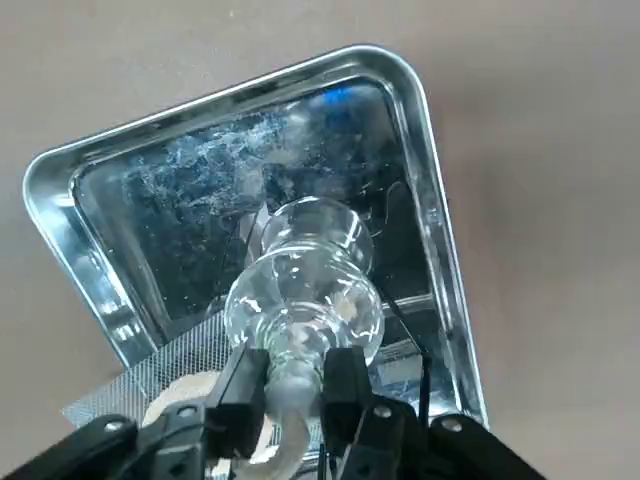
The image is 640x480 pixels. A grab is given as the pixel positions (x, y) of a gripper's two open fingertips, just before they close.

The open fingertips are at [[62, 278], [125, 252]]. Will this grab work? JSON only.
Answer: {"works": true}

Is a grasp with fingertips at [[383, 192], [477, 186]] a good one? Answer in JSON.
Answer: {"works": true}

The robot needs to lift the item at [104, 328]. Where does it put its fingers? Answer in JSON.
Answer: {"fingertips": [[276, 40], [280, 121]]}

